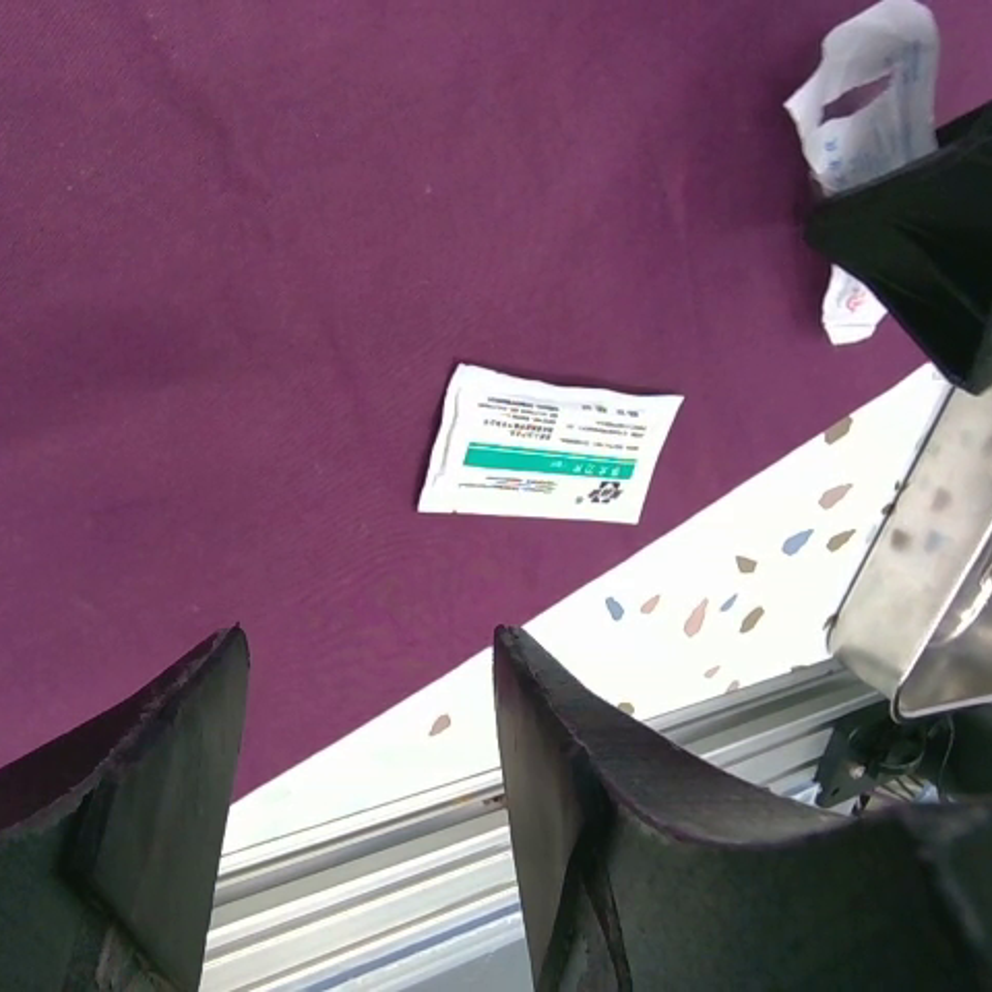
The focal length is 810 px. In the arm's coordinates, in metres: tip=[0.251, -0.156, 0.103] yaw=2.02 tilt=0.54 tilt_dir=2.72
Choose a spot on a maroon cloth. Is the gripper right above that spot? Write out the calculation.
Maroon cloth: at (120, 284)
Where the gripper would land: (245, 448)
Error right in the image: about -0.025 m
Error up in the image: about 0.047 m
Image right, in the arm's axes = (cos(yaw), sin(yaw)) = (cos(2.02), sin(2.02)) = (-0.434, 0.901)
Image up, in the arm's axes = (-sin(yaw), cos(yaw)) = (-0.901, -0.434)
Move = error right * image right + error up * image up = -0.025 * (-0.434, 0.901) + 0.047 * (-0.901, -0.434) = (-0.031, -0.043) m
Goal = tip + move = (0.251, -0.156) + (-0.031, -0.043) = (0.220, -0.199) m
Length of the move = sqrt((-0.031)^2 + (-0.043)^2) = 0.053 m
Lined up (within 0.02 m)? 0.053 >= 0.02, so no
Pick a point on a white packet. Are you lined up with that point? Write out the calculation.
White packet: at (523, 445)
Where the gripper would land: (245, 448)
Error right in the image: about 0.087 m
Error up in the image: about -0.014 m
Image right, in the arm's axes = (cos(yaw), sin(yaw)) = (cos(2.02), sin(2.02)) = (-0.434, 0.901)
Image up, in the arm's axes = (-sin(yaw), cos(yaw)) = (-0.901, -0.434)
Move = error right * image right + error up * image up = 0.087 * (-0.434, 0.901) + (-0.014) * (-0.901, -0.434) = (-0.025, 0.084) m
Goal = tip + move = (0.251, -0.156) + (-0.025, 0.084) = (0.226, -0.072) m
Length of the move = sqrt((-0.025)^2 + 0.084^2) = 0.088 m
Lined up (within 0.02 m)? 0.088 >= 0.02, so no
